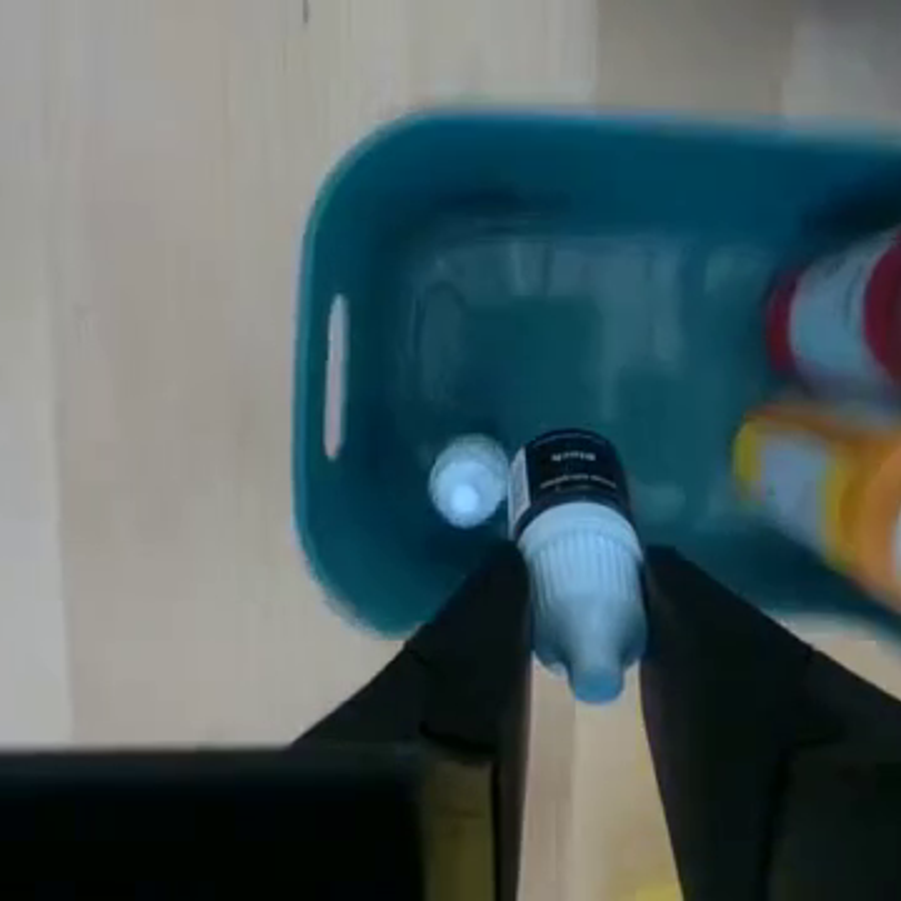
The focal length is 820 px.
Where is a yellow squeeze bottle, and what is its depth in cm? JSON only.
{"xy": [887, 514], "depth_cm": 14.0}
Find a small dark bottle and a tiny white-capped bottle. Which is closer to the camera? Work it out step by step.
Small dark bottle: pixel (569, 511), depth ≈ 10.8 cm
Tiny white-capped bottle: pixel (464, 481), depth ≈ 17.5 cm
Comparison: 10.8 < 17.5
Closer: small dark bottle
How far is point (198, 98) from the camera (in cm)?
20.5
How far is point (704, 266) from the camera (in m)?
0.210
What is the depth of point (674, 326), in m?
0.213
